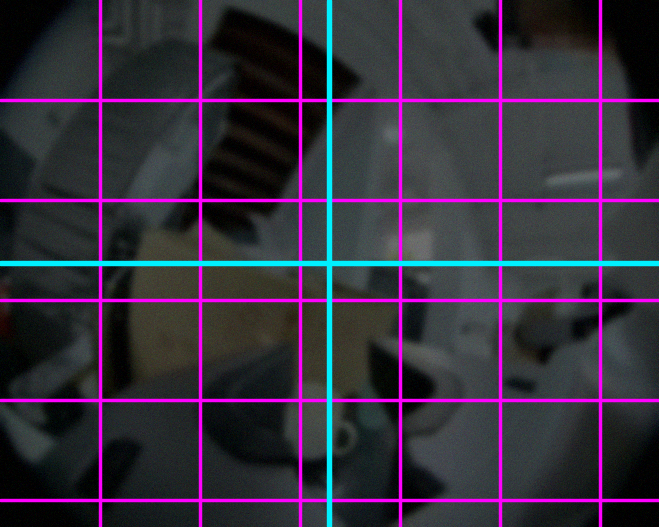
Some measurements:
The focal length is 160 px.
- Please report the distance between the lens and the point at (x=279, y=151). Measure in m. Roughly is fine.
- About 1.3 m
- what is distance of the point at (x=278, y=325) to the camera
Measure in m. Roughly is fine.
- About 0.2 m
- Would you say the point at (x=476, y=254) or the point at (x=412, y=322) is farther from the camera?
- The point at (x=476, y=254)
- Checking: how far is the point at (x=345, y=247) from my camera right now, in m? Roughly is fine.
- About 0.7 m
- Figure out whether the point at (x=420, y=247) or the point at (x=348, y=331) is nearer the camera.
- The point at (x=348, y=331)
